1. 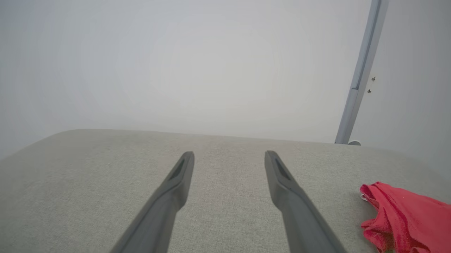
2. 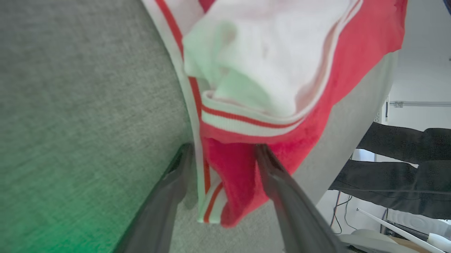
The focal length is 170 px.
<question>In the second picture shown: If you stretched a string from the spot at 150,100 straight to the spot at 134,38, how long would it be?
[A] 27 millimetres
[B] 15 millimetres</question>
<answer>A</answer>
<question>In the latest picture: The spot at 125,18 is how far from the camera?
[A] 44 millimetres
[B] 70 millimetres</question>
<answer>B</answer>
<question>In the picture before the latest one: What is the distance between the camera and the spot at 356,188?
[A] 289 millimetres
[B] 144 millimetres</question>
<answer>A</answer>
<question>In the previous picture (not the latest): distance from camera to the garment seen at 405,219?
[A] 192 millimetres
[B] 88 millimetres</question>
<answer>A</answer>
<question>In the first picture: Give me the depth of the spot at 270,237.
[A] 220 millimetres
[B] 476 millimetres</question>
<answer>A</answer>
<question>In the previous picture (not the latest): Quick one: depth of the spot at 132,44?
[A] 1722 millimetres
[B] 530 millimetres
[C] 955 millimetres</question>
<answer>B</answer>
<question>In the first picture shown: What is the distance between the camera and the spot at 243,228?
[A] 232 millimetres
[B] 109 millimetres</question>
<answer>A</answer>
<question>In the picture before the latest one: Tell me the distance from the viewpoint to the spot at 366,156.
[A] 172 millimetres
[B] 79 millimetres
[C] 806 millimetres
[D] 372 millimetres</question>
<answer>D</answer>
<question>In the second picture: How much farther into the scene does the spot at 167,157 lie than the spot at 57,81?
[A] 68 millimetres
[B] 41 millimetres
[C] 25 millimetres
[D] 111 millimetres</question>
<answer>C</answer>
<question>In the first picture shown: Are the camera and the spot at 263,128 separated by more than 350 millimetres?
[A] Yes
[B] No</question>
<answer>A</answer>
